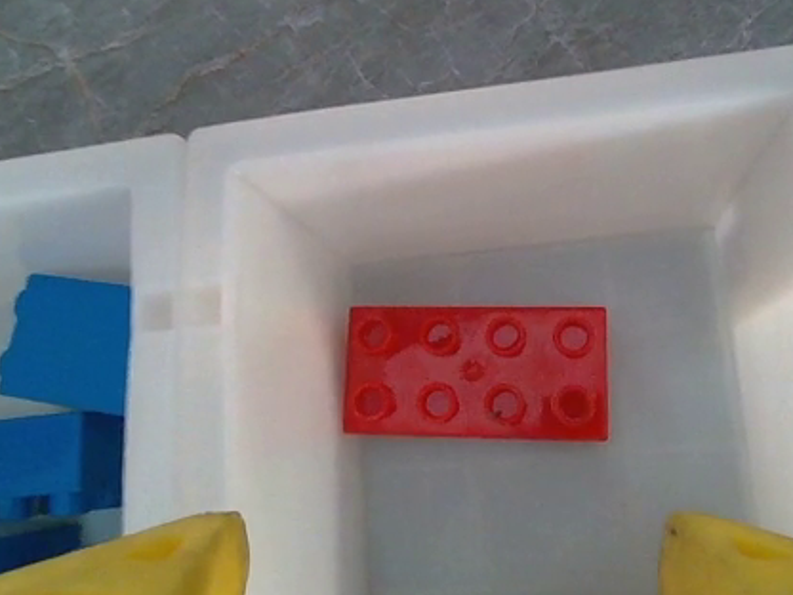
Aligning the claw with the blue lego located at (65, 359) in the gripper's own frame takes 9.7 centimetres to the left and 2.9 centimetres down.
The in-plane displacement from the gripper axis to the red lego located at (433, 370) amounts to 0.5 centimetres to the left and 3.0 centimetres down.
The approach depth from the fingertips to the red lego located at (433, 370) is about 8.4 centimetres.
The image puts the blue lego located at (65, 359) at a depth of 18.5 centimetres.
